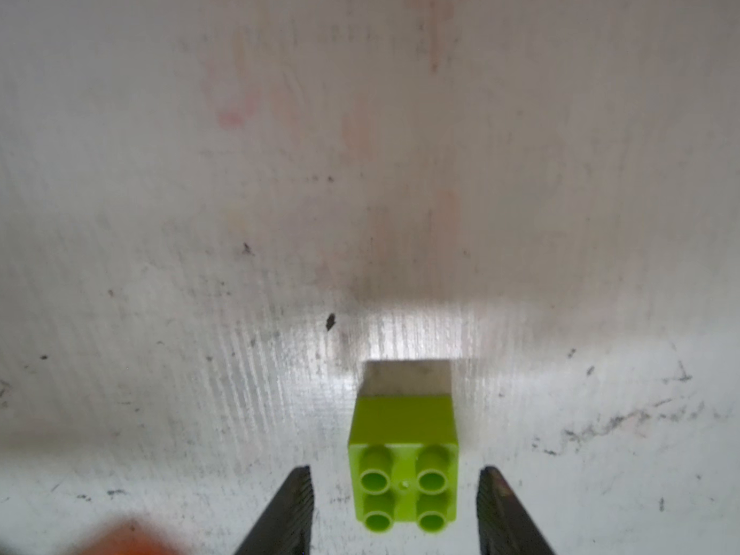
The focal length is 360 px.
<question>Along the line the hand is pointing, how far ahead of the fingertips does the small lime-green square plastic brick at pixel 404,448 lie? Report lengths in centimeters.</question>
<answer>That'd be 1.1 cm.</answer>
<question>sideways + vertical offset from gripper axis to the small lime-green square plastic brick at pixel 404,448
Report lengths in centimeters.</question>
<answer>Shift it 0.4 cm right and 0.4 cm up.</answer>
